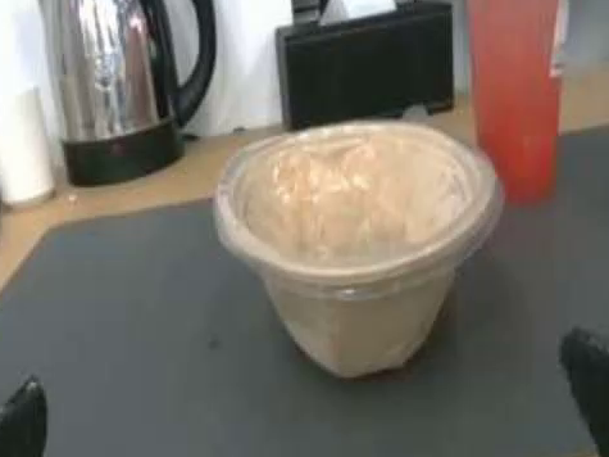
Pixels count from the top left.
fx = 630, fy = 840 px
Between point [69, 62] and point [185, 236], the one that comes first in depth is point [185, 236].
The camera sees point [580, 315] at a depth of 360 millimeters.
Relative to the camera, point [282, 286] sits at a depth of 283 millimeters.
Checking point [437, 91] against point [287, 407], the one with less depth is point [287, 407].
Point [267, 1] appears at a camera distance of 867 millimeters.
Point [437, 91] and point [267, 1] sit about 245 millimeters from each other.
